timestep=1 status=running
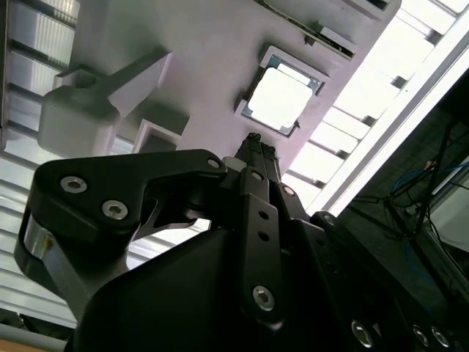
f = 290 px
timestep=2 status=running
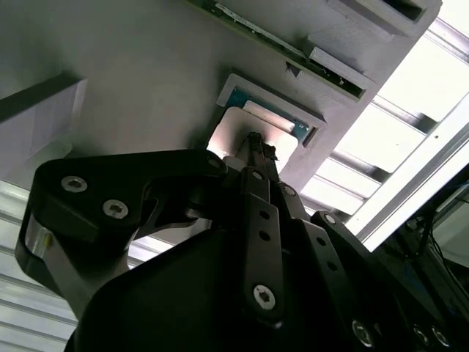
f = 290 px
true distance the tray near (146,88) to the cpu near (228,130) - 50 mm
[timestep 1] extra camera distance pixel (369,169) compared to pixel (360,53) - 64 mm
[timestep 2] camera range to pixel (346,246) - 106 mm
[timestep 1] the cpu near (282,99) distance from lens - 238 mm
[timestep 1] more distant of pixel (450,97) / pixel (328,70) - pixel (450,97)
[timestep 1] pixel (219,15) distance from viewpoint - 222 mm
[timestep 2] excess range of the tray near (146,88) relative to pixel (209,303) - 93 mm
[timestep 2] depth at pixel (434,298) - 824 mm
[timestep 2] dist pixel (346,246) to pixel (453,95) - 120 mm
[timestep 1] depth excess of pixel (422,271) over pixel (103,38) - 1315 mm
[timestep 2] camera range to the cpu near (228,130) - 153 mm
